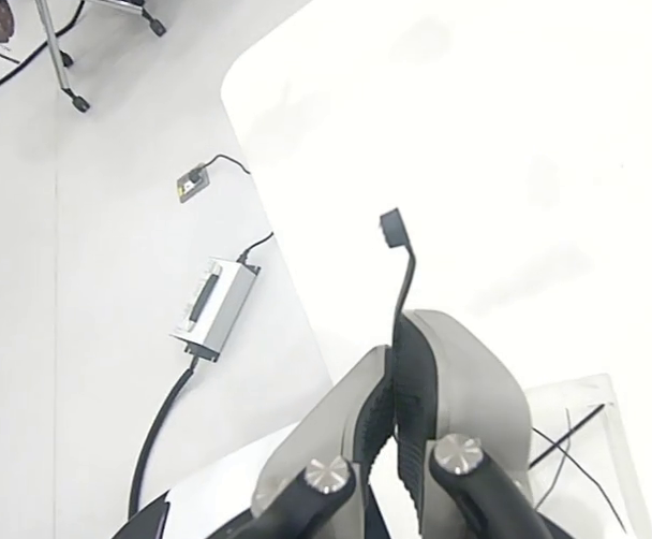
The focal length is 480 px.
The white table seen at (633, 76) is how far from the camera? 314mm
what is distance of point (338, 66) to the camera 480mm
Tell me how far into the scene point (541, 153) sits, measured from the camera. 322mm
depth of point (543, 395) 243mm
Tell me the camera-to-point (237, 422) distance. 1176mm
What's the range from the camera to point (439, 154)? 366mm
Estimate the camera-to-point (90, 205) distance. 2039mm
